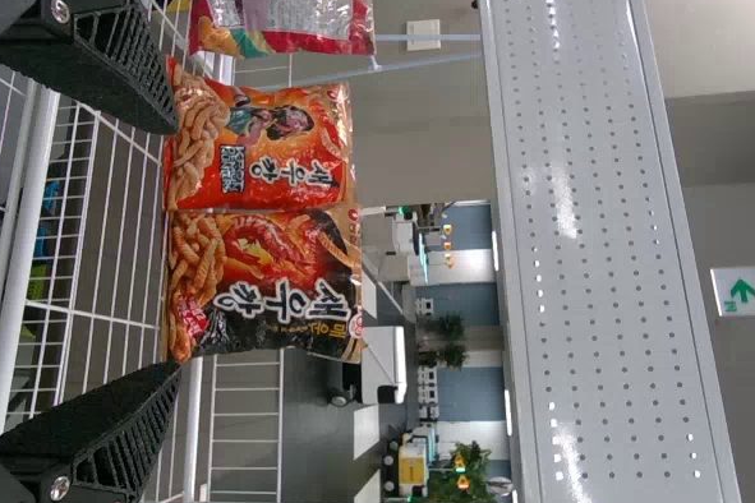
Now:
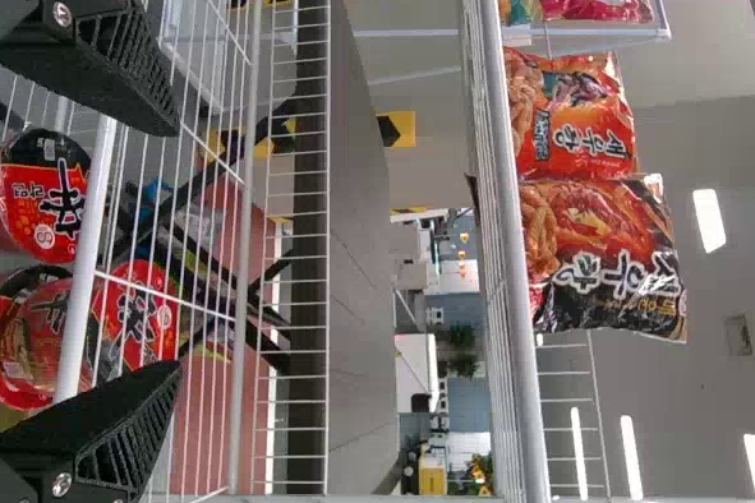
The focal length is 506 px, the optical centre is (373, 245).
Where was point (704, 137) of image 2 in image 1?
[705, 132]
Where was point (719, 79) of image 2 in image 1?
[722, 75]
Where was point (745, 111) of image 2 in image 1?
[747, 107]
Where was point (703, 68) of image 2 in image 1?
[705, 63]
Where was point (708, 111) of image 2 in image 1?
[709, 107]
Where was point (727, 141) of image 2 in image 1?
[728, 136]
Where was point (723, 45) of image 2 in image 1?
[726, 39]
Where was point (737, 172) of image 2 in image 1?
[737, 167]
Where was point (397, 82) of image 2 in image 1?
[398, 75]
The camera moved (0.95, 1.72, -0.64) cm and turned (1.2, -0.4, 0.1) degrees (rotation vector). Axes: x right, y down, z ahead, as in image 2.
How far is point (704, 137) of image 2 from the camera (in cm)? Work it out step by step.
In image 1: (705, 132)
Lens distortion: small
Corrected for the turn = (705, 132) rotated by (-1.2, 0.4, -0.1) degrees = (708, 142)
Parallax in y = 142 − 137 = 5 px, too small to triangulate
Depth by eye ≈ 179.7 cm
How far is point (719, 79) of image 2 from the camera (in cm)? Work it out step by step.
In image 1: (722, 75)
Lens distortion: small
Corrected for the turn = (722, 75) rotated by (-1.2, 0.4, -0.1) degrees = (725, 85)
Parallax in x = 725 − 719 = 6 px, too small to triangulate
Depth by eye ≈ 158.8 cm
